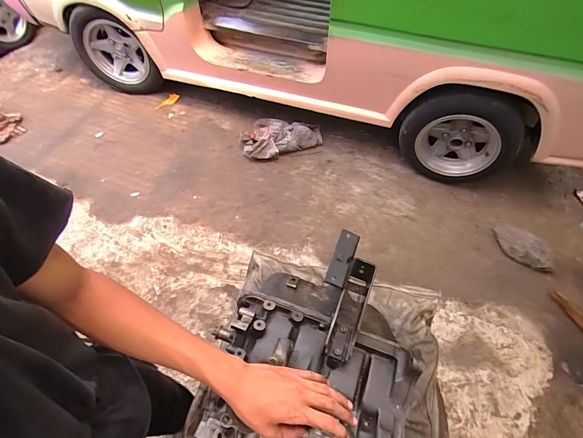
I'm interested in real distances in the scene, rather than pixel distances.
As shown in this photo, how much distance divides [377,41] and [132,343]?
136.0 cm

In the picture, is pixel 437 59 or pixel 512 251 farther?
pixel 512 251

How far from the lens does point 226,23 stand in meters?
1.616

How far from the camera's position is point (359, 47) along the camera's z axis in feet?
4.553

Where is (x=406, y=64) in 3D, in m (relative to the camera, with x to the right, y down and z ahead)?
(0.464, -0.621, 1.365)

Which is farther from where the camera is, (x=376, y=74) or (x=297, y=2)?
(x=297, y=2)

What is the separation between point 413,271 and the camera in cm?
147.9

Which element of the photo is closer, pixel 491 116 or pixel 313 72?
pixel 491 116

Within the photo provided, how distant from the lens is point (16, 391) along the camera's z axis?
248mm

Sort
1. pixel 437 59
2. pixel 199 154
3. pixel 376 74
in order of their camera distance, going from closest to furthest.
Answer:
pixel 437 59 → pixel 376 74 → pixel 199 154

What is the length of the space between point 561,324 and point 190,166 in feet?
5.835

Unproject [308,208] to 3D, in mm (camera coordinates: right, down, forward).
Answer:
(82, -52, 1627)

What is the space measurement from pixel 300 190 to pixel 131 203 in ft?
2.677

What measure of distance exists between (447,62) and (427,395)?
1.164 meters

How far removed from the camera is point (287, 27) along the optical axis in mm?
1652

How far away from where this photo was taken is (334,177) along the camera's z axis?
1.706 meters

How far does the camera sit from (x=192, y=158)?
5.728 ft

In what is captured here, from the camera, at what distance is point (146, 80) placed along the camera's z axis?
1.975 meters

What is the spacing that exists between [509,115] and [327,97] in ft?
2.513

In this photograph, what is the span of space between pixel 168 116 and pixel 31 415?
6.090ft

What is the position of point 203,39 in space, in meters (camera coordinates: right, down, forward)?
(-0.438, -0.886, 1.679)

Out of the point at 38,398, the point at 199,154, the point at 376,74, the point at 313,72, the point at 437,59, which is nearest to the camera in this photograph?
the point at 38,398

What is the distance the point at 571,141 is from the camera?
138.2cm
